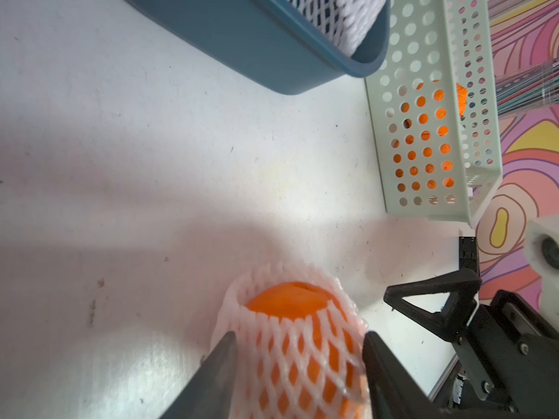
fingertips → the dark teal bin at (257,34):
127 mm
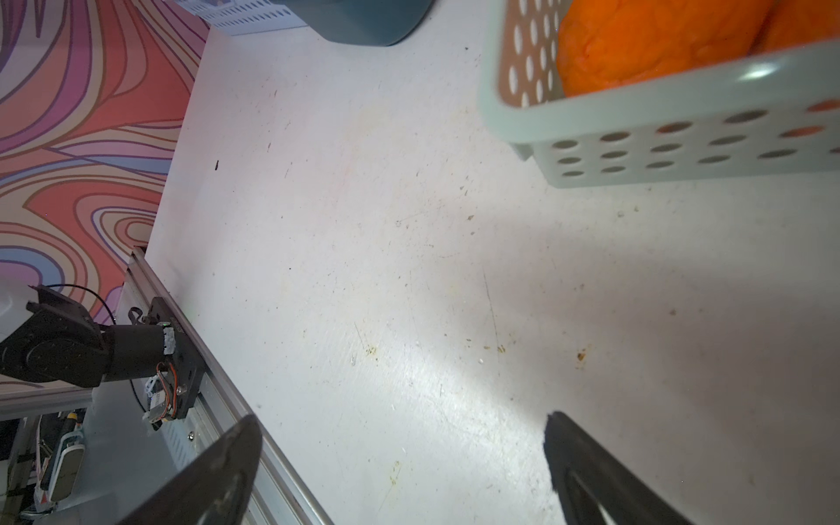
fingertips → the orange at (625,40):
143 mm
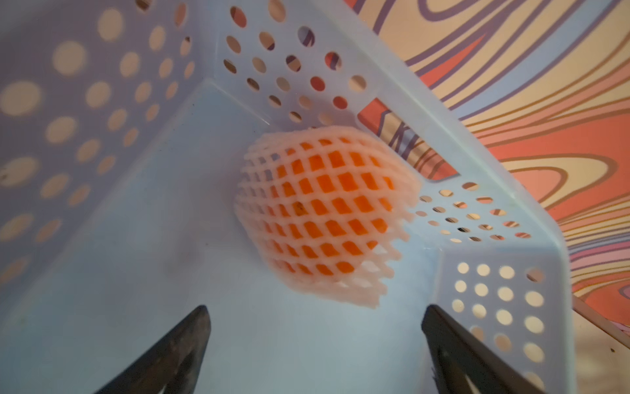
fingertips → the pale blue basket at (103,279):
100 mm
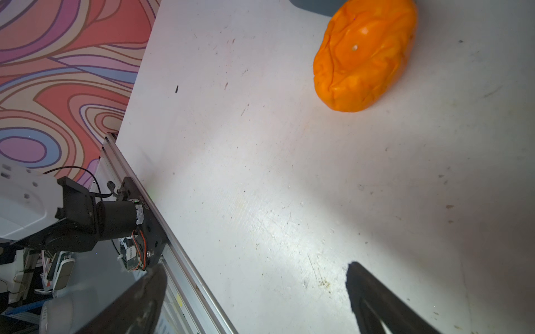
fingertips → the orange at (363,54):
152 mm
